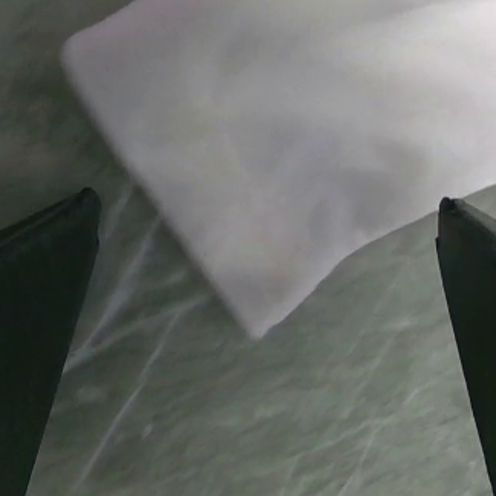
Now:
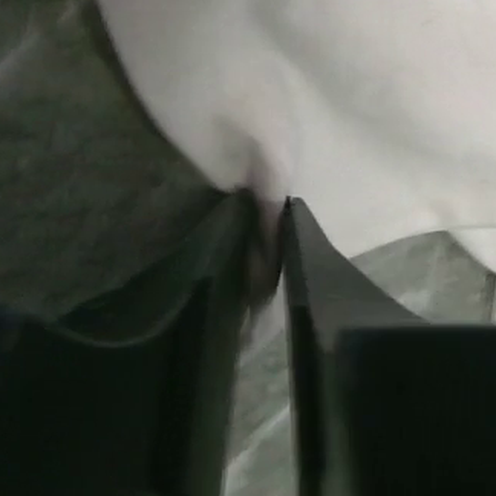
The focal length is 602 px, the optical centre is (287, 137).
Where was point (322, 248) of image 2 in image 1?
on the gripper
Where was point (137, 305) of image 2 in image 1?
on the gripper
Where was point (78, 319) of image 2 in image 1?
on the gripper
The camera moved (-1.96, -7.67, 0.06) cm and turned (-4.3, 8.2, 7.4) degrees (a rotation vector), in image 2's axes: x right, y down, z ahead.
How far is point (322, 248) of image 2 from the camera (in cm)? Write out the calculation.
Match in image 1: it moves with the camera, so can't triangulate
Estimated depth ≈ 10.6 cm
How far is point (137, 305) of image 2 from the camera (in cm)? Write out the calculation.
Match in image 1: it moves with the camera, so can't triangulate
Estimated depth ≈ 8.0 cm
